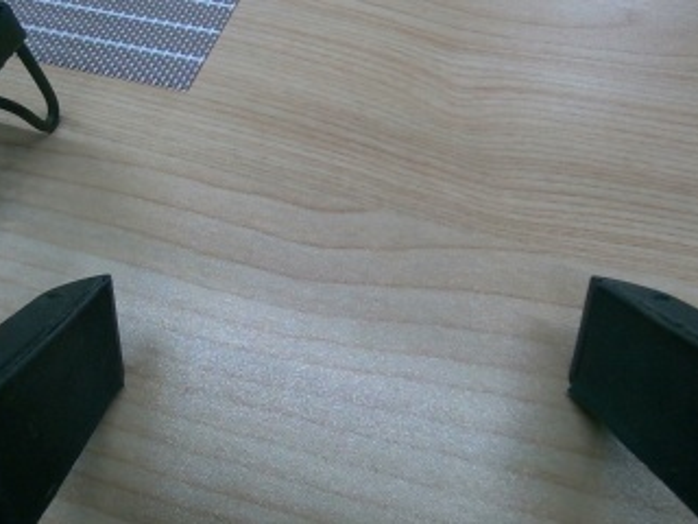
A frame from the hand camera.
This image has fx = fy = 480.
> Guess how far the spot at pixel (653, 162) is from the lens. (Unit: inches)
5.1
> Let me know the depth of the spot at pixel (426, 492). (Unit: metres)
0.089
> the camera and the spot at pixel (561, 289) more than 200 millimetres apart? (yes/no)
no
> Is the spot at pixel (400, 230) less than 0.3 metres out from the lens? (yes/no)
yes
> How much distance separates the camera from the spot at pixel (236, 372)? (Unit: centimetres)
9.6
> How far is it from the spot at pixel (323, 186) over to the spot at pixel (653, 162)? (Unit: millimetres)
85
